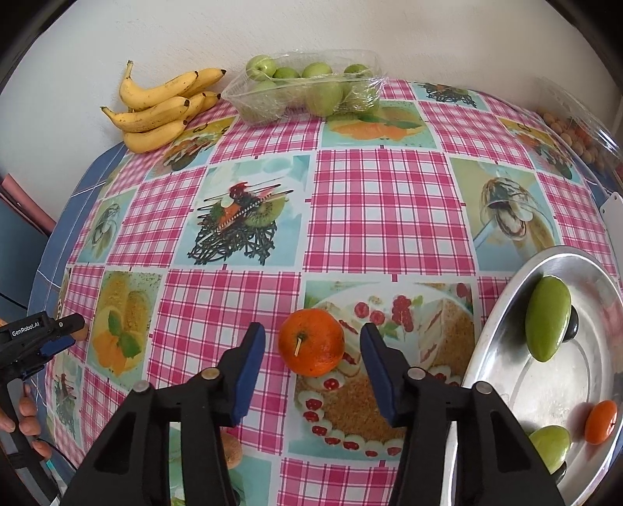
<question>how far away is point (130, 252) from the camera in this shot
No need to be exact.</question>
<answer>Somewhere near 21 centimetres.</answer>
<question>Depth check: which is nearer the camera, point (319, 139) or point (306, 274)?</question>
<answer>Point (306, 274) is closer.</answer>
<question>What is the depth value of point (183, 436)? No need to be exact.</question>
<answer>About 5 centimetres from the camera.</answer>
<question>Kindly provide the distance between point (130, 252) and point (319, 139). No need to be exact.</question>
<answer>I get 23 centimetres.</answer>
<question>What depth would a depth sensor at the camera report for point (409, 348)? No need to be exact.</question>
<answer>Its depth is about 13 centimetres.</answer>
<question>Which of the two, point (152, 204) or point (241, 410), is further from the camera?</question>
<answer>Point (152, 204) sits farther back.</answer>
